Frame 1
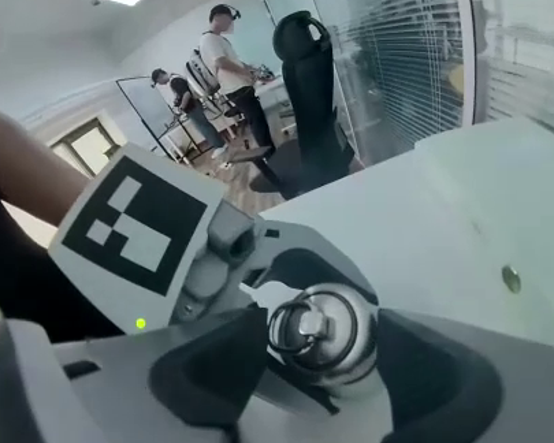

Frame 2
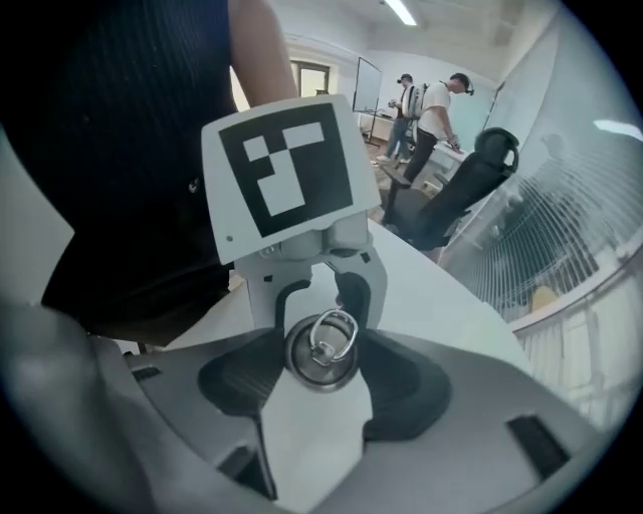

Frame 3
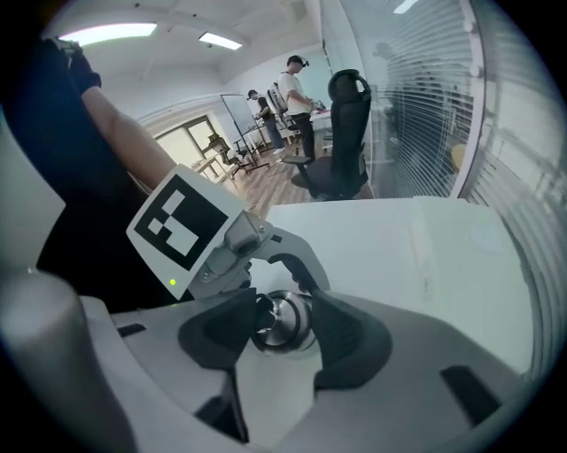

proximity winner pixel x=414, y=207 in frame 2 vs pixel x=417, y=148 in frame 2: pixel x=414, y=207 in frame 2
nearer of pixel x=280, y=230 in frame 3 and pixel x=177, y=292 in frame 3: pixel x=177, y=292 in frame 3
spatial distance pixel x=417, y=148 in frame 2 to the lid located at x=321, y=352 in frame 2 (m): 2.252
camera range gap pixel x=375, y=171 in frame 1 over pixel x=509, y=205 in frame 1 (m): 0.205
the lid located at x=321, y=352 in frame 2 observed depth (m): 0.089
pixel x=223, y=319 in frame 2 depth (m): 0.214
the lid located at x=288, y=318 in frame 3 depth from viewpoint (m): 0.088
